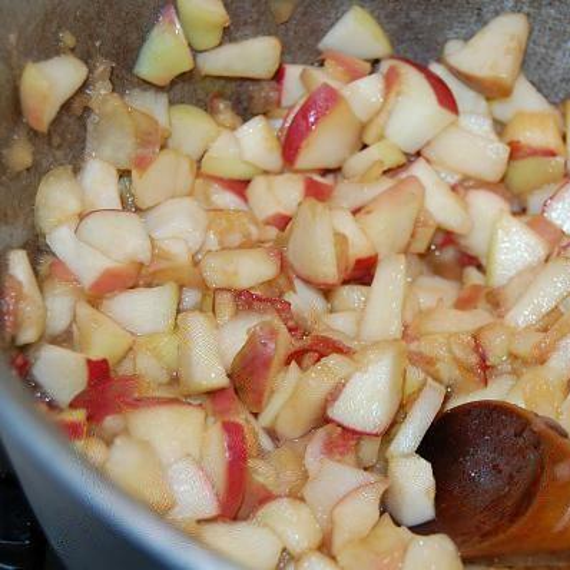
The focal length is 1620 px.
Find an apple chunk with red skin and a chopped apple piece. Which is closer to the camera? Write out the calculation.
Apple chunk with red skin: pixel (226, 463), depth ≈ 39.5 cm
Chopped apple piece: pixel (467, 153), depth ≈ 47.3 cm
Comparison: 39.5 < 47.3
Closer: apple chunk with red skin
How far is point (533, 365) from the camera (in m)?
0.439
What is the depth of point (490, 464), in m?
0.410
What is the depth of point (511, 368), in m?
0.440
